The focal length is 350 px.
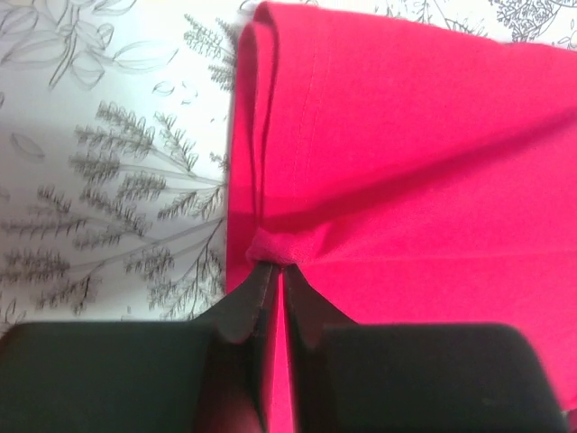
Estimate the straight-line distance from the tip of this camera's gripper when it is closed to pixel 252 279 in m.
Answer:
0.04

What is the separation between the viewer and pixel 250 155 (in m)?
0.14

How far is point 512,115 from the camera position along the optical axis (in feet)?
0.54

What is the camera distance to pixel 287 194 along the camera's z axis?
0.15 metres

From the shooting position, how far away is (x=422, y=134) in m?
0.16

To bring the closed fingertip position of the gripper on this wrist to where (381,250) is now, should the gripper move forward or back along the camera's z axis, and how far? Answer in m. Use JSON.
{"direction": "forward", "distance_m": 0.019}

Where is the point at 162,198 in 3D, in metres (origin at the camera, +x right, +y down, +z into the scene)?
(-0.045, -0.008, 0.134)

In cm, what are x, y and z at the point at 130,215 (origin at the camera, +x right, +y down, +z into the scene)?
(-5.6, -0.2, 13.2)

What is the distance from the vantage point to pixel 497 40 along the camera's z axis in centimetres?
17.1

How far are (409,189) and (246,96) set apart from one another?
0.08 metres

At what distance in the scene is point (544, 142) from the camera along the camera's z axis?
0.568 feet

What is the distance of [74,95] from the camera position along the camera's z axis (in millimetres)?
111

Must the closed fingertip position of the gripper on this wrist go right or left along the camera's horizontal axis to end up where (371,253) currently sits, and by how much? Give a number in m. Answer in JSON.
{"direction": "right", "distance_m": 0.044}

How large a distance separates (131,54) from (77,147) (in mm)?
35

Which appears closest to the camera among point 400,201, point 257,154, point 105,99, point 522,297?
point 105,99

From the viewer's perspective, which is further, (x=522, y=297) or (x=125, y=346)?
(x=522, y=297)

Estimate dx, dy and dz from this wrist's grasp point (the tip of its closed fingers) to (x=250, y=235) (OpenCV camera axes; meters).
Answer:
(-0.012, -0.011, 0.001)

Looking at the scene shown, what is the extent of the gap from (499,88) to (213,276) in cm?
15.3

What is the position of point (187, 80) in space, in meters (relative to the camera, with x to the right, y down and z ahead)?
(-0.033, -0.049, 0.123)

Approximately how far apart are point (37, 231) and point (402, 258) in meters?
0.16

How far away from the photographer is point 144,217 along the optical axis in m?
0.13

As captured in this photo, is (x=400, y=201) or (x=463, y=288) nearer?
(x=400, y=201)

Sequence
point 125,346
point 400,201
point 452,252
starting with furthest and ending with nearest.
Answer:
point 452,252, point 400,201, point 125,346

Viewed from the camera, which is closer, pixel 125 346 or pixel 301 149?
pixel 125 346

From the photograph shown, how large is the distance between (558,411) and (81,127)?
5.19 inches

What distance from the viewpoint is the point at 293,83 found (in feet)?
0.44

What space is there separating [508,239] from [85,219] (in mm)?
205
